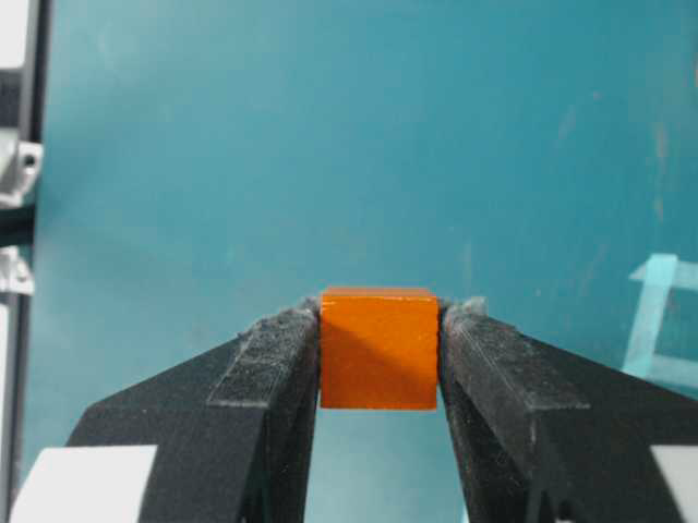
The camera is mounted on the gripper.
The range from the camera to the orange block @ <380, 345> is 5.3 in.
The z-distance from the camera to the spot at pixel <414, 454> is 14.2 in.
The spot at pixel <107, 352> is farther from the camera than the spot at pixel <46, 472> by 11.2 in.
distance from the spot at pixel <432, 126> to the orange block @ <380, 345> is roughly 8.0 in
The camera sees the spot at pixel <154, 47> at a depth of 12.6 in.
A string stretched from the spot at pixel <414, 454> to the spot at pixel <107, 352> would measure 6.5 in.
